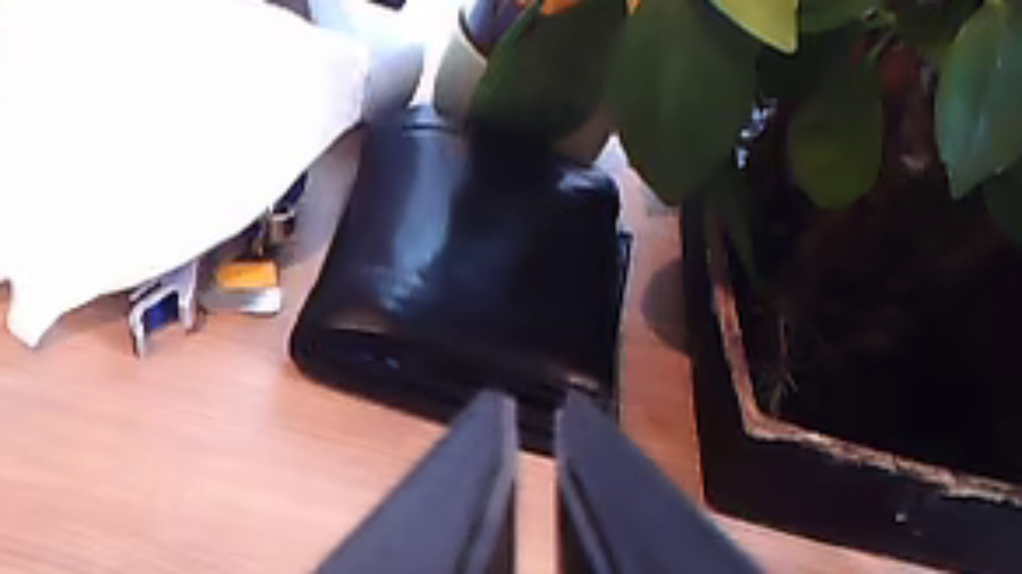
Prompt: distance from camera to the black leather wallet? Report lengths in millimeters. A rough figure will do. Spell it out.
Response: Four hundred seventy-four millimetres.

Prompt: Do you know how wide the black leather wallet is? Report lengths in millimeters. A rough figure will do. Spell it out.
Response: Eighty-eight millimetres.

